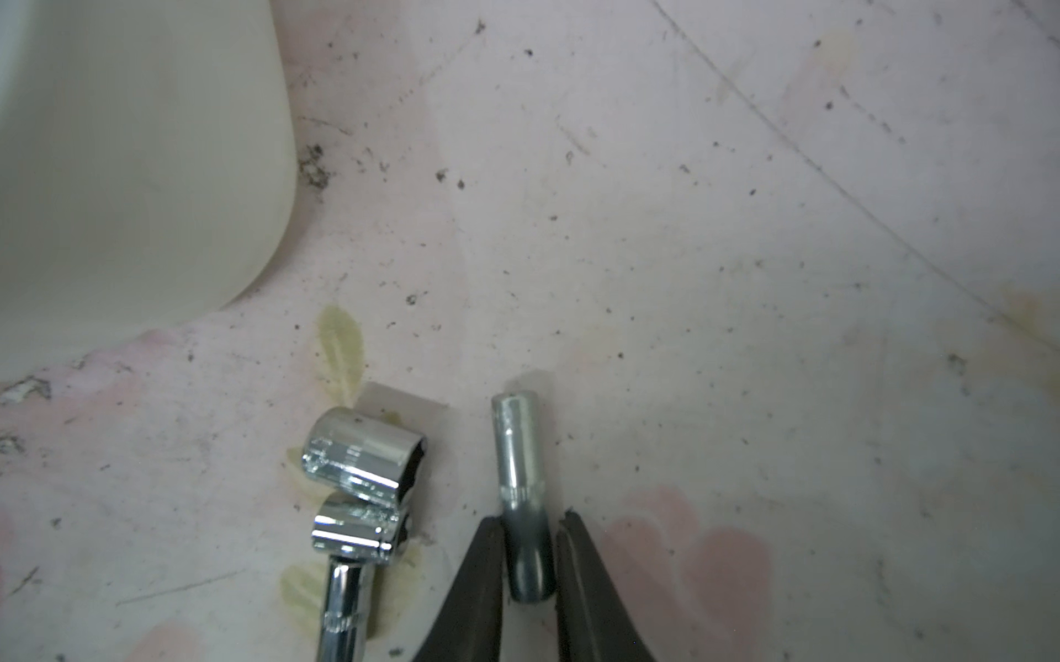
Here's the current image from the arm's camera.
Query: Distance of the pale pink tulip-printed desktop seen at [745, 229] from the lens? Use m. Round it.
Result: Approximately 0.10 meters.
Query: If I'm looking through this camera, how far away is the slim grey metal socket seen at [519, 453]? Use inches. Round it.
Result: Approximately 4 inches.
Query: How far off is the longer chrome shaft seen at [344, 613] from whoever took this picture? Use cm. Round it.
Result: Approximately 9 centimeters.
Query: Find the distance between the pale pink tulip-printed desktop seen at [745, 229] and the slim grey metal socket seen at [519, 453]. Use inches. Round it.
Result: Approximately 3 inches.
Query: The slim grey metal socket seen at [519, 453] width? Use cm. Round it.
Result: Approximately 1 centimeter.
